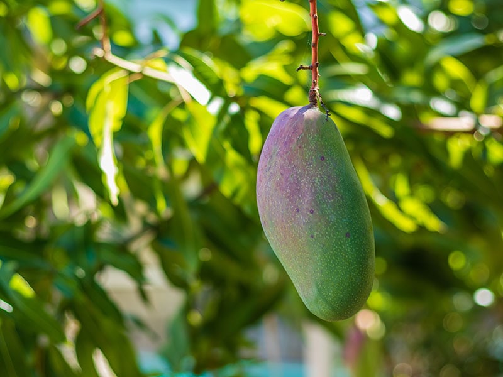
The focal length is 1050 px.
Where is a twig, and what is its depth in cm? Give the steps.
Position in the image: (141, 70)
Endpoints: (93, 49), (189, 95)
Size in the image = sqrt((189 - 93)^2 + (95 - 49)^2) = 106 px
True size: about 10.3 cm
Depth = focal length * true size / size in the image = 1050 * 10.3 / 106 = 102.0 cm
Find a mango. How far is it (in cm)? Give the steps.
Position in the image: (317, 212)
Endpoints: (288, 109), (343, 318)
Size in the image = sqrt((343 - 288)^2 + (318 - 109)^2) = 216 px
True size: about 14.5 cm
Depth = focal length * true size / size in the image = 1050 * 14.5 / 216 = 70.5 cm
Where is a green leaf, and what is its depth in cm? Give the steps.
Position in the image: (108, 122)
Endpoints: (108, 71), (110, 202)
Size in the image = sqrt((110 - 108)^2 + (202 - 71)^2) = 131 px
True size: about 12.9 cm
Depth = focal length * true size / size in the image = 1050 * 12.9 / 131 = 103.4 cm
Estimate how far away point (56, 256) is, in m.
1.262
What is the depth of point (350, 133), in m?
1.200
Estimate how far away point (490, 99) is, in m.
1.292
